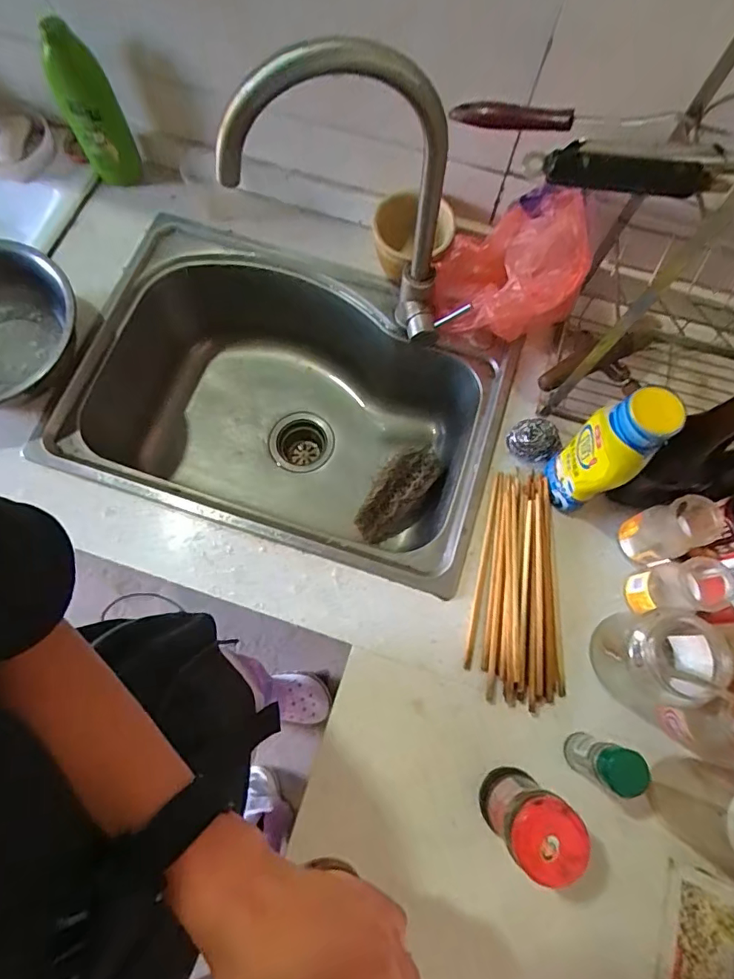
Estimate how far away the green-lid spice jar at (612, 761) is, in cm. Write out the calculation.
Opposite edges: (565, 740), (649, 786)
True span: about 9.8 cm
Span in pixels = sqrt((649 - 565)^2 + (786 - 740)^2) = 96 px
Focal length: about 510 px
Depth = focal length * true span / span in pixels = 510 * 9.8 / 96 = 52.1 cm
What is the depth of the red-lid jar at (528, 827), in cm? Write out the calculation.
Opposite edges: (488, 773), (581, 877)
True span: about 13.6 cm
Span in pixels = sqrt((581 - 488)^2 + (877 - 773)^2) = 140 px
Depth = focal length * true span / span in pixels = 510 * 13.6 / 140 = 49.5 cm
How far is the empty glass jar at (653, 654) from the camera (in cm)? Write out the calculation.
Opposite edges: (590, 659), (733, 659)
True span: about 15.5 cm
Span in pixels = 733 - 590 = 143 px
Depth = focal length * true span / span in pixels = 510 * 15.5 / 143 = 55.3 cm
